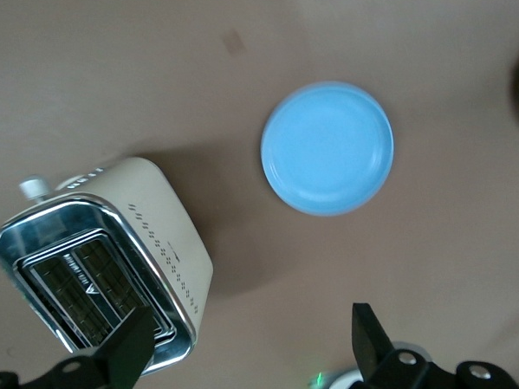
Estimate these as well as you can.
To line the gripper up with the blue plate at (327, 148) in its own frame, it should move 8.7 cm right and 8.7 cm up.
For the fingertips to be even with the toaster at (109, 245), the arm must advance 19.6 cm.
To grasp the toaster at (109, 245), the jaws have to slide left.
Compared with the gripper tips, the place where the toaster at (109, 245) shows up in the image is higher.
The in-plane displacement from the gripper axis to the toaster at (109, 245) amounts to 17.1 cm left and 2.1 cm down.
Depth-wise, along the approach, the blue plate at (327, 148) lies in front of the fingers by 36.2 cm.
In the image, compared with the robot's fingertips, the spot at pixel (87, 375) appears lower.
